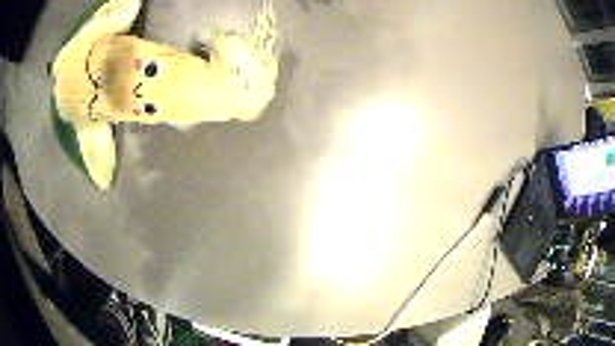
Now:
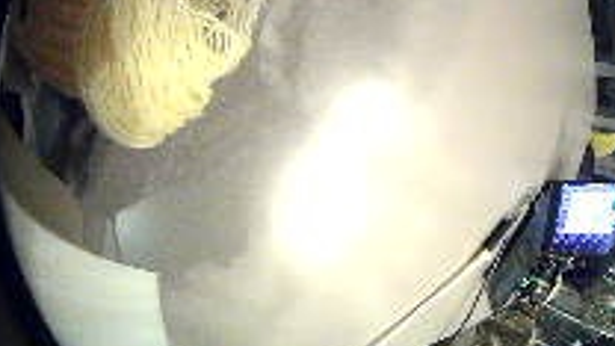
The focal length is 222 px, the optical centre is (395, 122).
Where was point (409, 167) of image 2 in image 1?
[396, 148]
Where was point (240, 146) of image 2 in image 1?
[295, 147]
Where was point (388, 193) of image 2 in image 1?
[386, 167]
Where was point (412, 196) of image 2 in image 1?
[404, 169]
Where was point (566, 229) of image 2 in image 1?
[572, 192]
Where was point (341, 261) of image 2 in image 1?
[363, 218]
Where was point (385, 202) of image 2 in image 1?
[385, 173]
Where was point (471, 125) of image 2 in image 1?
[439, 115]
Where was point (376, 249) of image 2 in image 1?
[387, 209]
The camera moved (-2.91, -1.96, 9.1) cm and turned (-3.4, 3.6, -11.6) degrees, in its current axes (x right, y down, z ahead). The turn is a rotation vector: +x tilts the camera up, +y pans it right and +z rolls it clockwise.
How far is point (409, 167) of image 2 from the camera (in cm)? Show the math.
Same point in image 1: (396, 148)
Lens distortion: small
With the camera's turn undone = (396, 148) rotated by (3.4, -3.6, 11.6) degrees = (378, 133)
Disparity in y = 133 - 167 = -34 px
Pixels from centre = 133 - 122 = 11 px
Depth = (focal length * move down - pixels from centre * move ahead) / disparity = (222 * (-1.96) - 11 * 9.1) / (-34) = (-435.12 - 100.1) / (-34) = -535.22 / (-34) = 15.7 cm
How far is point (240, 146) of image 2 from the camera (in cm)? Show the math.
Same point in image 1: (295, 147)
Lens distortion: too large to triangulate
Estimated depth: about 9.3 cm
